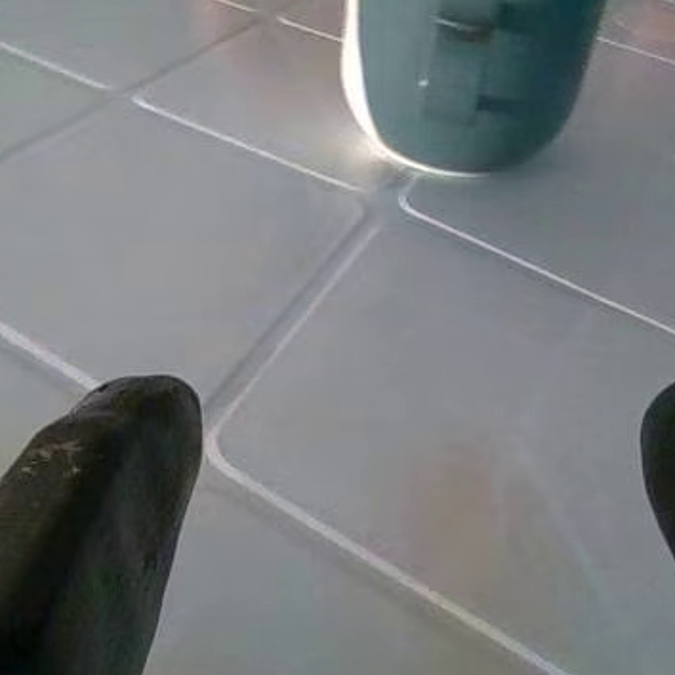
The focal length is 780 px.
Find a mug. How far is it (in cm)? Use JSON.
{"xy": [485, 35], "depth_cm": 19.7}
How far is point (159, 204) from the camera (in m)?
0.21
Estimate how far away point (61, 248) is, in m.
0.19
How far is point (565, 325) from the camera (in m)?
0.19
